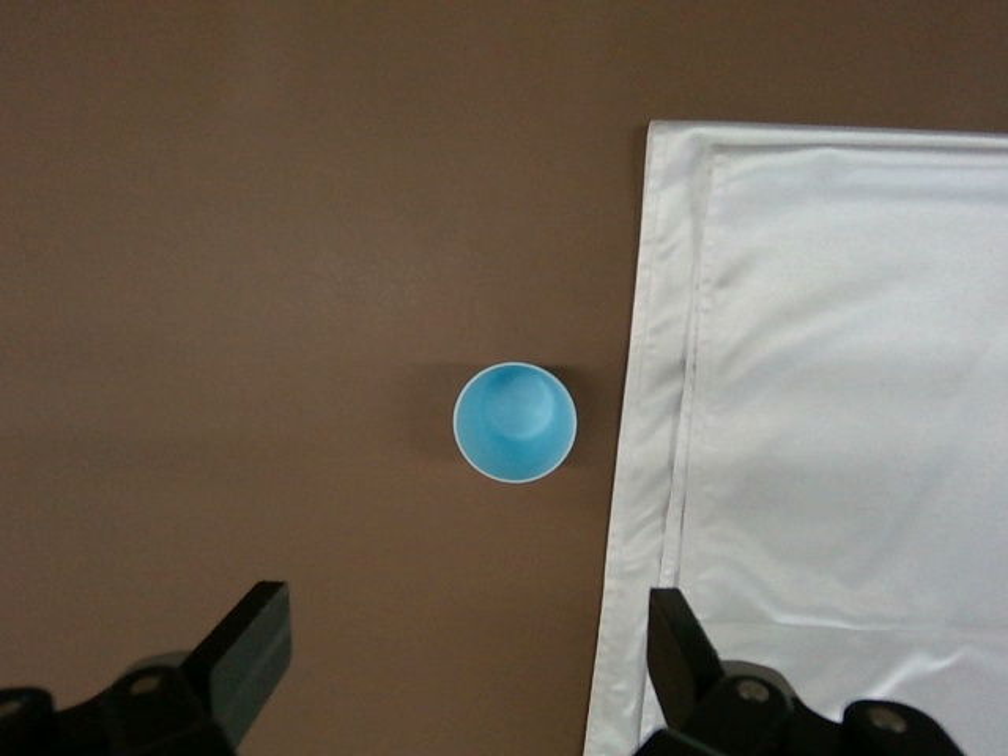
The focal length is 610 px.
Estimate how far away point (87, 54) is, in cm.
45.6
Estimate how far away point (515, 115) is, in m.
0.44
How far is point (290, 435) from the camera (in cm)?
47.5
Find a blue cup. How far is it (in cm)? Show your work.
Location: (515, 416)
Edge pixels: (454, 422), (575, 422)
Apparent span = 575 - 454 = 121 px
Physical span: about 8.4 cm
Distance from the camera = focal length * physical span / apparent span = 610 * 8.4 / 121 = 42.3 cm
